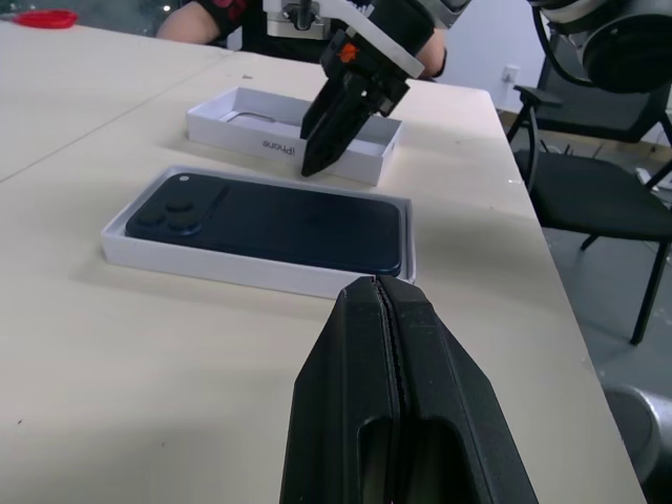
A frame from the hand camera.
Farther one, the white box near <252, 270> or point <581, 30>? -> Point <581, 30>
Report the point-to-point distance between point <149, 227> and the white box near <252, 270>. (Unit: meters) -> Roughly 0.061 m
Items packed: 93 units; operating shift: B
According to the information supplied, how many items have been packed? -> A total of 93 units have been packed.
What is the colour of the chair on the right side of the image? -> The chair is black.
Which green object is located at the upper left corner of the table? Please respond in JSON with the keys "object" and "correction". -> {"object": null, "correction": "The object at the upper left corner of the table is red, not green."}
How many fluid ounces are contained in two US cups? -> Two US cups contain 16 US fluid ounces.
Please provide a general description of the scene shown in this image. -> Two open cartons rest on a pale tabletop, one of them containing an item that resembles a smartphone. A black gripper occupies the foreground, while a second robotic arm reaches over the table from above. A person is partly visible behind the table, and a chair stands to the right.
